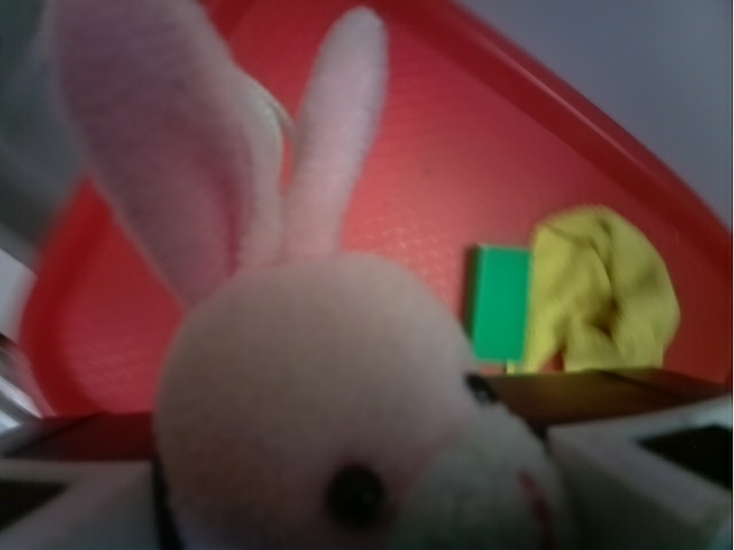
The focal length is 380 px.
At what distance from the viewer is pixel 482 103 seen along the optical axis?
202 mm

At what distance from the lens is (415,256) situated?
20.6 centimetres

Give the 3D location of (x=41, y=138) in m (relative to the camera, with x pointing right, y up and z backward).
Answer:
(-0.164, 0.076, -0.188)

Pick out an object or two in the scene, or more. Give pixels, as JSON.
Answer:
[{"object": "pink bunny", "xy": [334, 401]}]

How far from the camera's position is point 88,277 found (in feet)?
0.634

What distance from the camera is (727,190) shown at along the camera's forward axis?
21.9cm

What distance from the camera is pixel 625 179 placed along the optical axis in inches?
8.31

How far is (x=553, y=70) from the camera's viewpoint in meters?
0.202

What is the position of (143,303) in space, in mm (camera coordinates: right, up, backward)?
(-109, -12, -197)

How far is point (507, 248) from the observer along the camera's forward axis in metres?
0.201

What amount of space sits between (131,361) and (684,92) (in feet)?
1.205

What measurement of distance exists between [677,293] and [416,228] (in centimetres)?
17.2

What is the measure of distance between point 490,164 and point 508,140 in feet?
0.056

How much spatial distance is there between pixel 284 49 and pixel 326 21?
0.027 m

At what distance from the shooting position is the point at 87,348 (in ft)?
0.646
